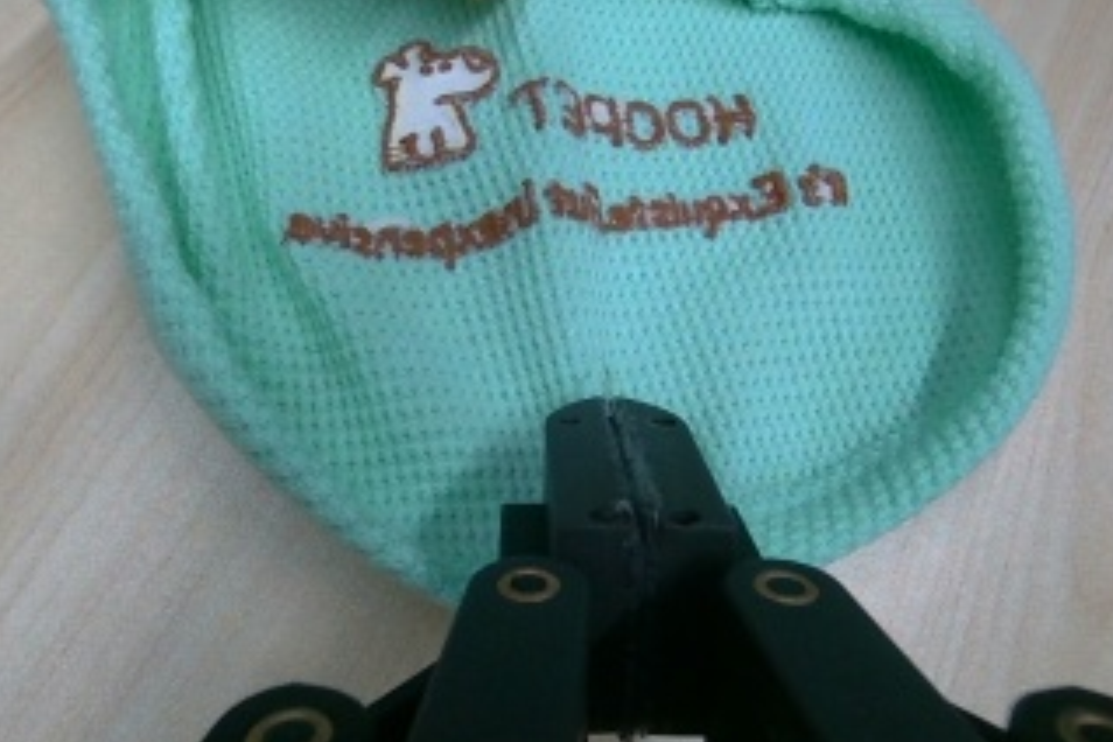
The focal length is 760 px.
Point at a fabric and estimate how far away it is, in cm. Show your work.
Pixel: (698, 204)
Edges: (145, 297), (1065, 297)
Apparent size = 1065 - 145 = 920 px
Physical size ≈ 14.4 cm
Distance = focal length * physical size / apparent size = 760 * 14.4 / 920 = 11.9 cm
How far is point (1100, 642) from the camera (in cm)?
11.7
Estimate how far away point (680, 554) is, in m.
0.075
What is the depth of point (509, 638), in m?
0.064
